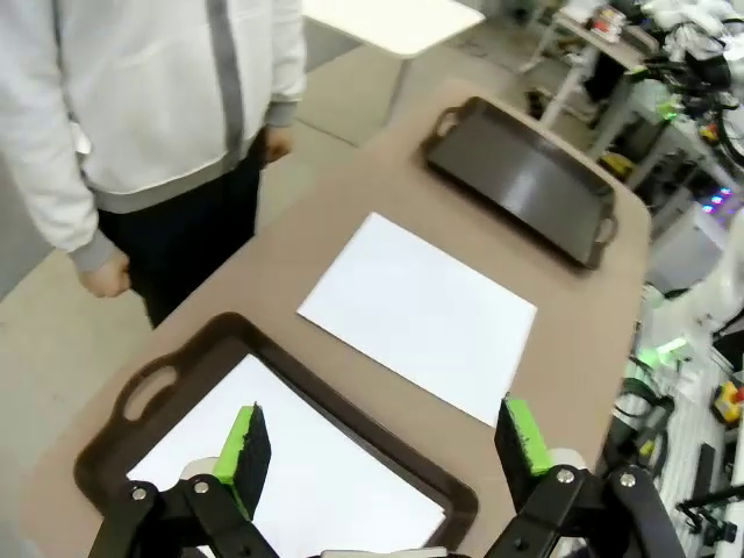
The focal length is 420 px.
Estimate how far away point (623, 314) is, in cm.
68.5
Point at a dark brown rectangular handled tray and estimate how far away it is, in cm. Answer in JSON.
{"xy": [228, 337], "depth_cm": 49.1}
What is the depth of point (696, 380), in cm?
81.8
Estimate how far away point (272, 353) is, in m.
0.48
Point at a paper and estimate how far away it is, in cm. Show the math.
Position in the image: (393, 297)
Edges: (333, 261), (516, 369)
Span in pixels = √((516 − 333)² + (369 − 261)²) = 212 px
Actual span ≈ 30.2 cm
Distance = focal length × actual span ÷ span in pixels = 420 × 30.2 ÷ 212 = 59.8 cm
